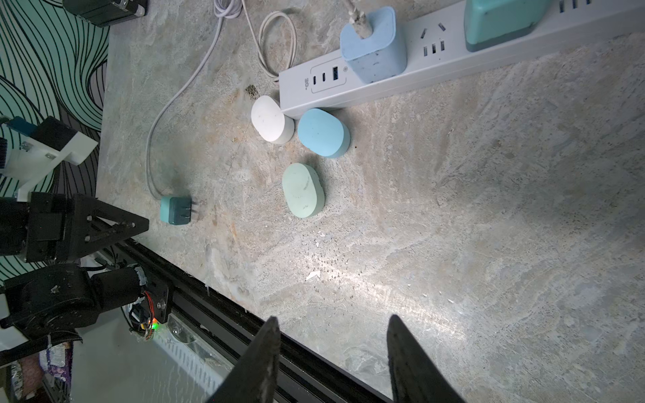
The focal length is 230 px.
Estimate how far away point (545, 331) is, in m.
0.18
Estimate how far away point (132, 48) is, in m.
0.47
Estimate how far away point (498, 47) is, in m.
0.17
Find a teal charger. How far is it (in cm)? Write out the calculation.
Location: (498, 21)
Endpoints: (464, 26), (534, 26)
Size in the image = 534 - 464 = 70 px
Actual size ≈ 4.6 cm
Distance from the camera = focal length * actual size / size in the image = 230 * 4.6 / 70 = 15.1 cm
